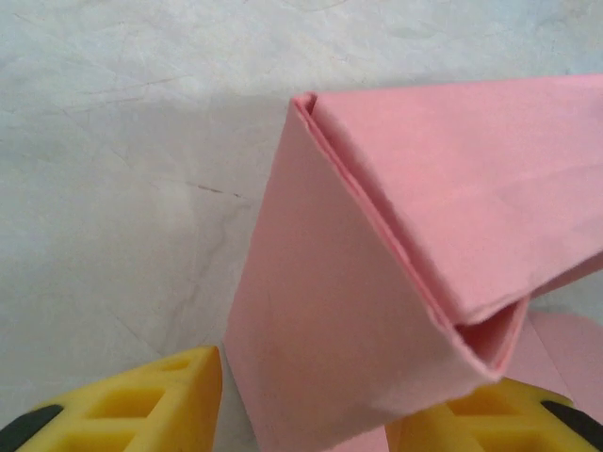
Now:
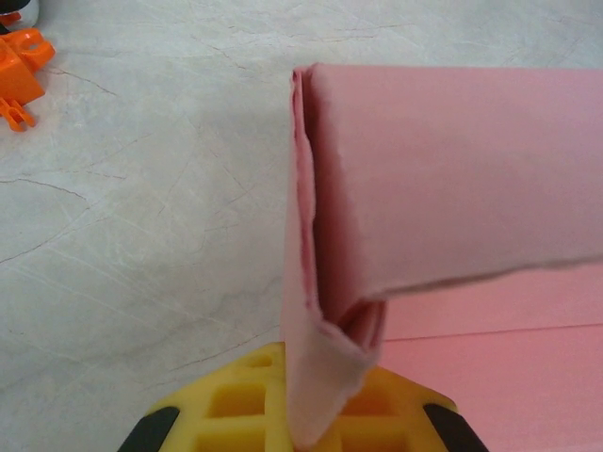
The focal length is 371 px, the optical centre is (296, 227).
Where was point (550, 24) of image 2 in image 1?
[337, 63]
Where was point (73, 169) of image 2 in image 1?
out of view
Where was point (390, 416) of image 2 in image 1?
on the gripper
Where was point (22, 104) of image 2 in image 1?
out of view
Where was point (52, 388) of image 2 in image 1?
out of view
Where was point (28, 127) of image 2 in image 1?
out of view
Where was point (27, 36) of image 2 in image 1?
out of view
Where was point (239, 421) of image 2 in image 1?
on the gripper
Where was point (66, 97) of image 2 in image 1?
out of view
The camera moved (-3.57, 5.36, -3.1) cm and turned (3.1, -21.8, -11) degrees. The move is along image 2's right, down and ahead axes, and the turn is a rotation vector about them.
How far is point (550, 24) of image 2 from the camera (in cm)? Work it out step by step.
Match in image 1: (337, 63)
Lens distortion: small
Corrected for the turn = (337, 63) rotated by (-3.1, 21.8, 11) degrees = (525, 92)
Shift in y = 92 − 24 = 68 px
Pixels from centre = 92 − 227 = -135 px
Depth = (focal length × move down − pixels from centre × move ahead) / shift = (371 × 5.36 − (-135) × (-3.1)) / 68 = (1988.56 − 418.5) / 68 = 1570.06 / 68 = 23.1 cm
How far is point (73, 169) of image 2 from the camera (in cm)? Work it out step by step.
Match in image 1: out of view, so can't triangulate
Estimated depth ≈ 15.4 cm
